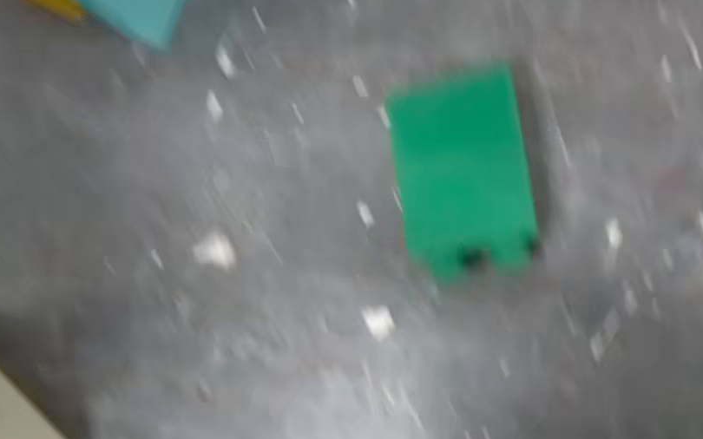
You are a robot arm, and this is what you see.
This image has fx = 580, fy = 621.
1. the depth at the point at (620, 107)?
141 mm or so.
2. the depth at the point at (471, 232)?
134 mm or so.
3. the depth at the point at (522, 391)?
138 mm or so.
